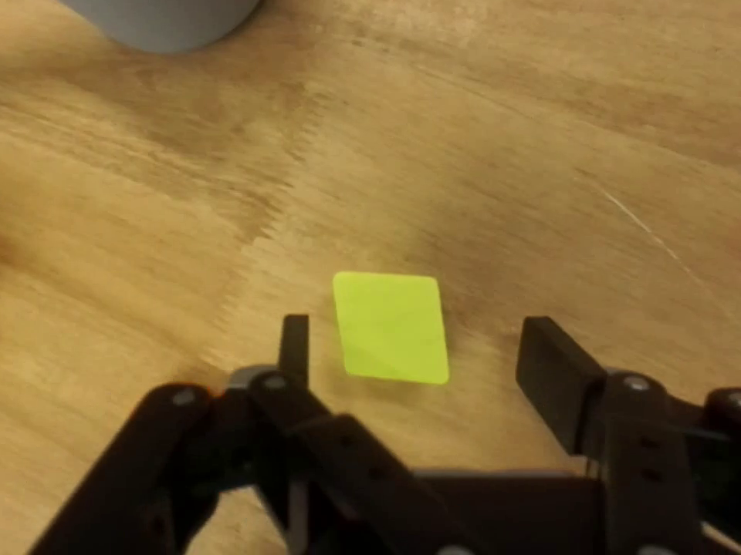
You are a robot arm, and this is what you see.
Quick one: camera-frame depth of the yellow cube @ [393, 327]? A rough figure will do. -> 149 mm.
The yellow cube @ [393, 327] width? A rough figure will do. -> 28 mm.
